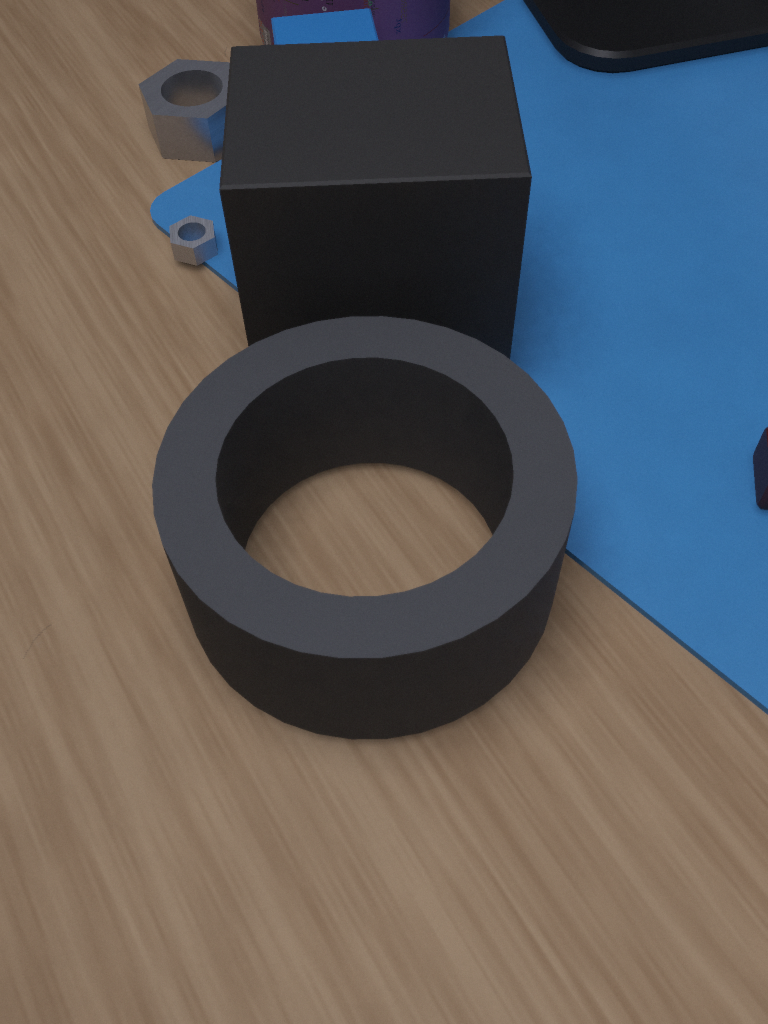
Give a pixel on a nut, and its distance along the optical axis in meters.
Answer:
[187,123], 0.397 meters

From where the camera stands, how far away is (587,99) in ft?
1.40

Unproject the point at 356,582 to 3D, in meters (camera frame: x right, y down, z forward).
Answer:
(-0.008, 0.021, 0.297)

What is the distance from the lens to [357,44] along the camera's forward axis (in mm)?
298

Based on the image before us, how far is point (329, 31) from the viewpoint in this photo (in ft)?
1.27

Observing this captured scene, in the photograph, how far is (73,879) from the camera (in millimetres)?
251

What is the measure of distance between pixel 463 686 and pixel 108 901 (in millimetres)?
102

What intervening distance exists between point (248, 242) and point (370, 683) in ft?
0.41

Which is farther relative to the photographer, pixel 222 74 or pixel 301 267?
pixel 222 74

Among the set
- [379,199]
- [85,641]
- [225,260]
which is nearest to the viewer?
[379,199]

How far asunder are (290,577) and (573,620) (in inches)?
3.28

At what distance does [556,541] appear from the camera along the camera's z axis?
24.4cm

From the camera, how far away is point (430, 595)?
236 millimetres

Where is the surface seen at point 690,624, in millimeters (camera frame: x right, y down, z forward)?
(86, 32, 285)

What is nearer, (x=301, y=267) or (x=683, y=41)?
(x=301, y=267)

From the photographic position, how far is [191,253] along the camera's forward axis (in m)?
0.37

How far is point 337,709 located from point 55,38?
0.37 meters

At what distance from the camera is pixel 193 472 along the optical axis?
0.26 m
